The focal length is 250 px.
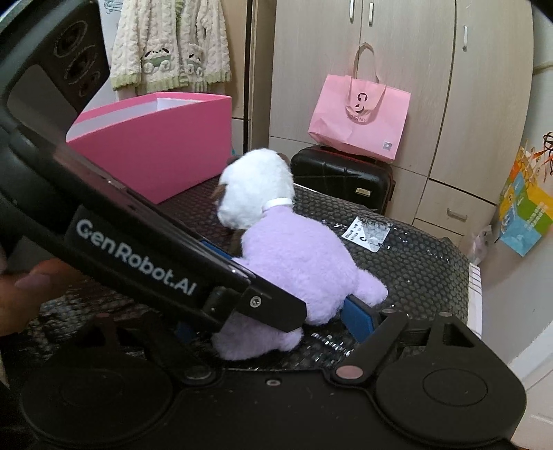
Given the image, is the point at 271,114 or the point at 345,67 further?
the point at 271,114

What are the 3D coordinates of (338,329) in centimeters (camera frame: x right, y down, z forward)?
(4.6, 6.2, 16.8)

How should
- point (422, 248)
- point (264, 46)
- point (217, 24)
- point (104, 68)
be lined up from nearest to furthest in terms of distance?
point (104, 68)
point (422, 248)
point (217, 24)
point (264, 46)

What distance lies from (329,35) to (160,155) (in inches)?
34.89

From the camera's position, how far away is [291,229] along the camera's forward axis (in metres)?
0.14

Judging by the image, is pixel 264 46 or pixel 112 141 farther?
pixel 264 46

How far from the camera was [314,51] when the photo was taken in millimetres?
787

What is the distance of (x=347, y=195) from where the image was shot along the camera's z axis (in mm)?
819

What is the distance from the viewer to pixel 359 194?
79.6cm

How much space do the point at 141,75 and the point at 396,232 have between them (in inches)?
41.98

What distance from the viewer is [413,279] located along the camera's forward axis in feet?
0.69

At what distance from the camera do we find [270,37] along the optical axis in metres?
0.94

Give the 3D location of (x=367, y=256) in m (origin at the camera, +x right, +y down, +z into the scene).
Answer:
(0.088, 0.015, 0.230)

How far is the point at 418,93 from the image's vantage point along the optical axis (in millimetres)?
703

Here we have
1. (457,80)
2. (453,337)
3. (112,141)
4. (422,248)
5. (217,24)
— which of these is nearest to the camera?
(453,337)

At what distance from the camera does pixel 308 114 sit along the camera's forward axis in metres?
0.95

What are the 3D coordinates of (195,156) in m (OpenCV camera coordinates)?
(-0.098, -0.105, 0.304)

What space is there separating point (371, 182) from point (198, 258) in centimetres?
79.4

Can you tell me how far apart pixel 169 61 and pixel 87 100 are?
1.01 meters

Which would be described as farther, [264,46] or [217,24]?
[264,46]

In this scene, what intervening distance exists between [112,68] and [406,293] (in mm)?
1135

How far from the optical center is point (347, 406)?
0.04 meters

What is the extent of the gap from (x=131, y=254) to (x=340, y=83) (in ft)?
3.10
